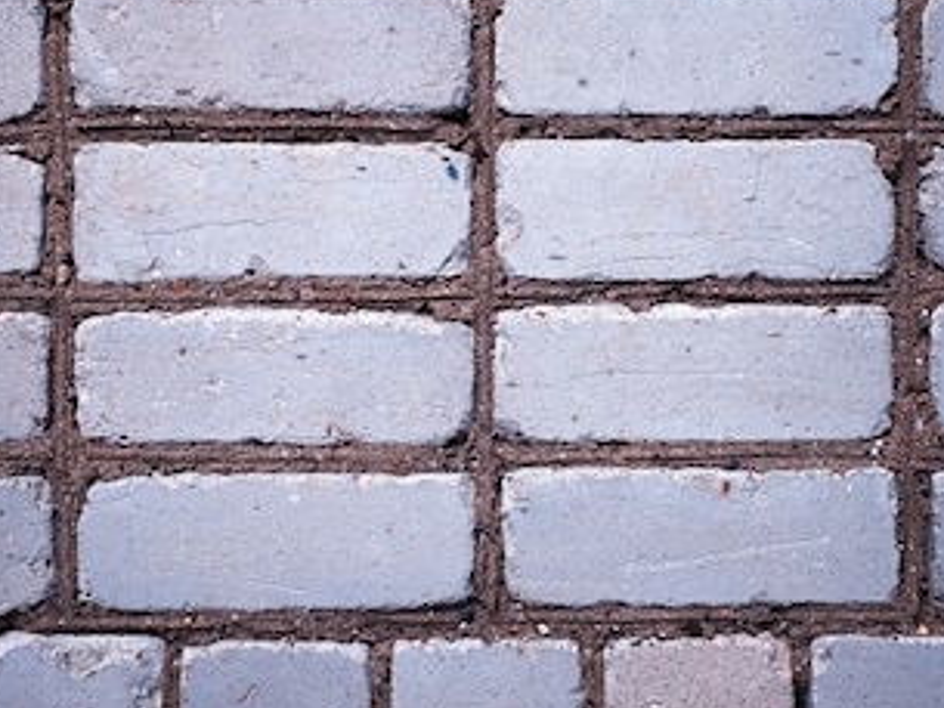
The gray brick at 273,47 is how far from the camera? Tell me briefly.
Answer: Close to 93.5cm.
